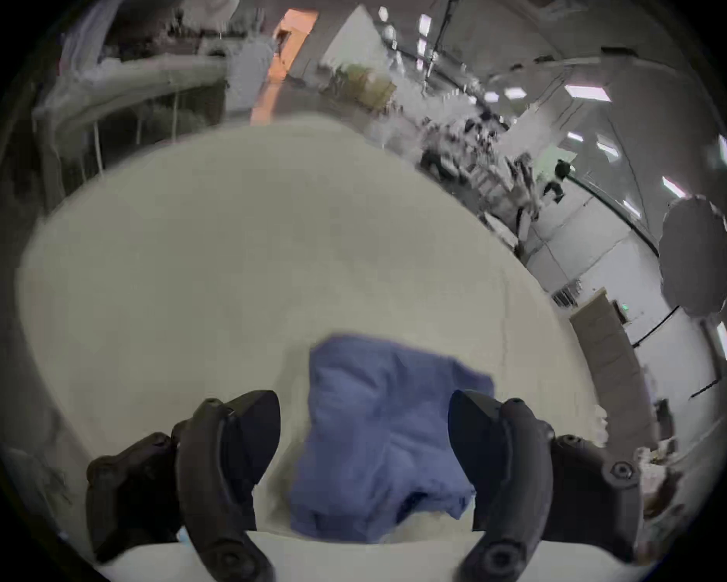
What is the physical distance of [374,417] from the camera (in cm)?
20.9

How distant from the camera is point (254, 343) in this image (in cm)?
19.4

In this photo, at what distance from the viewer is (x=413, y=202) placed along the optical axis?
624 mm

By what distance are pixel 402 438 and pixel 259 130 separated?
71.2cm

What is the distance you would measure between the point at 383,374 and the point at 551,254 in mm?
3756

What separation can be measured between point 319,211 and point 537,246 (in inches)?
156.42

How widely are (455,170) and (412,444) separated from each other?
13.081 feet

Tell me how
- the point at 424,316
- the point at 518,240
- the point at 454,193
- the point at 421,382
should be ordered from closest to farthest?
the point at 421,382
the point at 424,316
the point at 518,240
the point at 454,193

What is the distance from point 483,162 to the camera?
11.927ft

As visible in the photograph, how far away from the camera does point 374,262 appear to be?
0.34 metres

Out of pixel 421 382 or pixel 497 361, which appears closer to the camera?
pixel 421 382

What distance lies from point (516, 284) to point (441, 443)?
0.81m

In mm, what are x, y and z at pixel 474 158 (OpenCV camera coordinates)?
(2395, -2865, 3813)

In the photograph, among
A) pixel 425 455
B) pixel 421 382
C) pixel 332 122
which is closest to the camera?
pixel 425 455

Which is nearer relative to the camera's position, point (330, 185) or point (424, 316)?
point (424, 316)

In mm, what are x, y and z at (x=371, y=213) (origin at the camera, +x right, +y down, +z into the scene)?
(16, -159, 433)

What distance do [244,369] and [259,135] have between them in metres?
0.55

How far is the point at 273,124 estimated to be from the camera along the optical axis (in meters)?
0.51

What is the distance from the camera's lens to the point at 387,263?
358mm

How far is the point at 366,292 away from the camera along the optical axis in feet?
0.97

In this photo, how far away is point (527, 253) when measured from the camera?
3.07 metres

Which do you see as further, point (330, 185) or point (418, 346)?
point (330, 185)

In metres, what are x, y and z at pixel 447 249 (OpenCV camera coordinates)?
(0.219, -0.108, 0.540)
